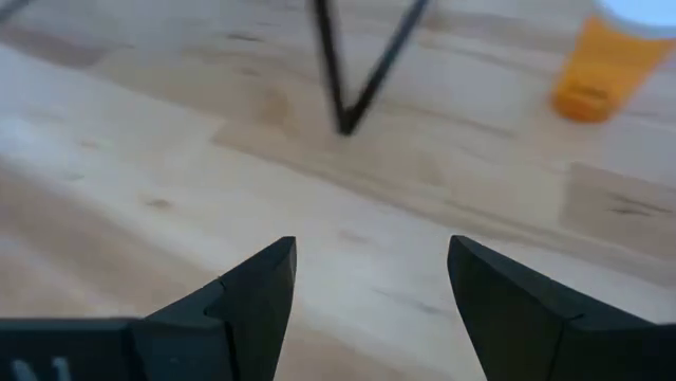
Question: So in this frame, is the gripper off to the left or the right of the orange bottle?
Answer: left

Question: left or right: which way should the white cap at x=644, y=17 move to be centred horizontally in the shot?
Answer: left

